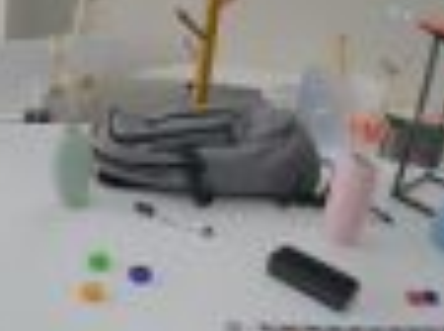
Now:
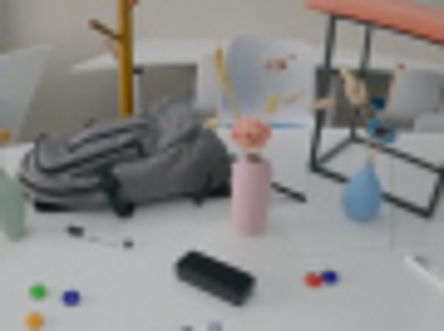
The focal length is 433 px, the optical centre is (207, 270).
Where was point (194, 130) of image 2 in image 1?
[290, 126]
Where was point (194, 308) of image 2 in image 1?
[289, 308]
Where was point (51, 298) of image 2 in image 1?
[114, 272]
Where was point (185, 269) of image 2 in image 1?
[278, 262]
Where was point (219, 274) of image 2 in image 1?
[320, 273]
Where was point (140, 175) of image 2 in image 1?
[227, 161]
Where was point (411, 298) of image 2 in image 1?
out of view
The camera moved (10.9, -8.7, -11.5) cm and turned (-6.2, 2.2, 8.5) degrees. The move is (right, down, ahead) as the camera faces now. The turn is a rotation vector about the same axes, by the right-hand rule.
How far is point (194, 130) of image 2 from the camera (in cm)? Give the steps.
Match in image 1: (290, 126)
Lens distortion: too large to triangulate
Depth by eye ≈ 88.2 cm
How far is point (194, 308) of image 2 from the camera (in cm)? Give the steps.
Match in image 1: (289, 308)
Lens distortion: small
Without the rotation = (289, 308) rotated by (6.2, -2.2, -8.5) degrees = (273, 250)
Parallax in x = 273 - 194 = 79 px
Pixels from centre = 273 - 207 = 66 px
Depth = (focal length * move right - pixels from centre * move ahead) / parallax = (433 * 10.9 - 66 * (-11.5)) / 79 = (4719.7 - (-759)) / 79 = 5478.7 / 79 = 69.4 cm
